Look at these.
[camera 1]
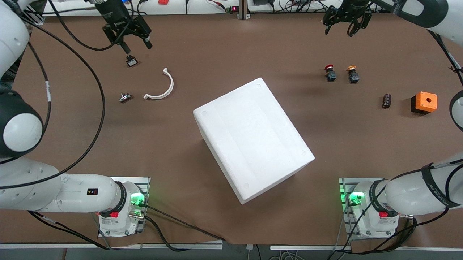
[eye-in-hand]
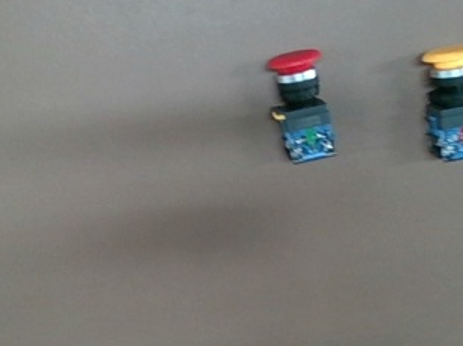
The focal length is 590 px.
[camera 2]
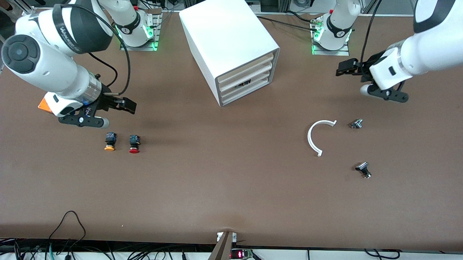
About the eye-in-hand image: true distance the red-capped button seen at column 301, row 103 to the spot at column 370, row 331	0.207 m
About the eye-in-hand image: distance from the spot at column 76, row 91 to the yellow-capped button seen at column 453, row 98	0.277 m
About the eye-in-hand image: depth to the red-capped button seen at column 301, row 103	0.430 m
